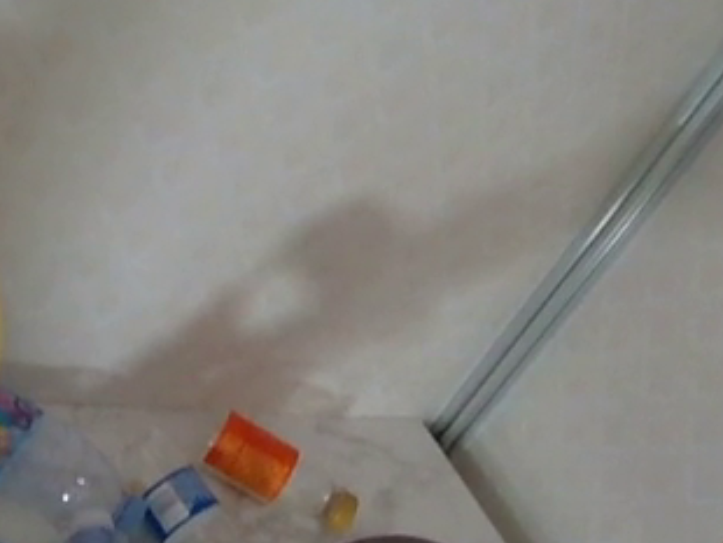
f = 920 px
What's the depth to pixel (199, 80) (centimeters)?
65.0
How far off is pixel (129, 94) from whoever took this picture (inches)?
24.8
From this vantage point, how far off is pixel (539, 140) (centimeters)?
87.8
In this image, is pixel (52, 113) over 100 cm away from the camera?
no
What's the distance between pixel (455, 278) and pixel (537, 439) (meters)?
0.234
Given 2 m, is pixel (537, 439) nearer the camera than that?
yes
